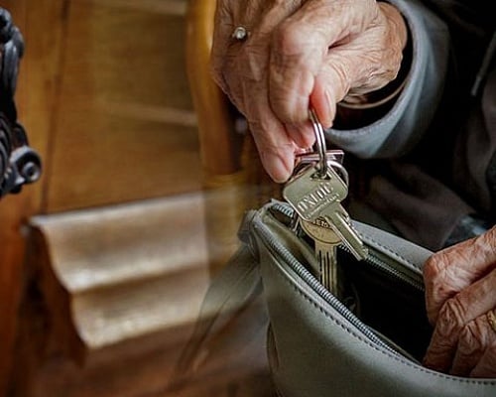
Camera-to-metal key ring at (319, 143) range? Give it in millimetres.
=> About 678 millimetres
Which is nearer to the camera, would you say: the point at (302, 45) or the point at (428, 22)?
=> The point at (302, 45)
So how far away from us is the silver key at (324, 204) in this picture? Give it in millimetres.
=> About 681 millimetres
checking depth order, the point at (383, 105) or the point at (332, 311) nearer the camera?
=> The point at (332, 311)
